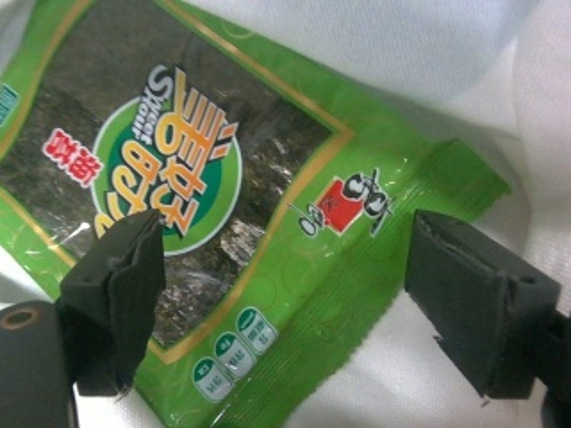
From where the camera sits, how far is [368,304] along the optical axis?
0.378 feet

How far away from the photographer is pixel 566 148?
9.1cm

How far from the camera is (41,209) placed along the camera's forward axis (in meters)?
0.121

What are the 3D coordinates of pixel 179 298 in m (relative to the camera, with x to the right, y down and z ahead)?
(-0.032, 0.025, 0.114)

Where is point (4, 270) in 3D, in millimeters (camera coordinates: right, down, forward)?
(-100, 20, 129)

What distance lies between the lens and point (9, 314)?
0.062 m

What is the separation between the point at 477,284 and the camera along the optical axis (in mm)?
72

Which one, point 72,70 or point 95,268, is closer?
point 95,268

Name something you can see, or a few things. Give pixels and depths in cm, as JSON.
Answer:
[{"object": "packet", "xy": [170, 179], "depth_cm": 11.6}]

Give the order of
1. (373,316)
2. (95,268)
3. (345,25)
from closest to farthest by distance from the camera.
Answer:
(95,268) → (345,25) → (373,316)

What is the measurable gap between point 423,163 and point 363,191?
1.6cm

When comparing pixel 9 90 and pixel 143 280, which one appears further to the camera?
pixel 9 90

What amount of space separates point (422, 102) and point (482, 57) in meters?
0.017

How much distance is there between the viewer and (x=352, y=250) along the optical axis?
4.10 inches

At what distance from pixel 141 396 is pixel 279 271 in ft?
0.182

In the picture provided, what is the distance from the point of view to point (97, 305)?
0.065 m

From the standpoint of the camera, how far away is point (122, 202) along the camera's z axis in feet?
0.389

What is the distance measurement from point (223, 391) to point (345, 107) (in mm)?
85
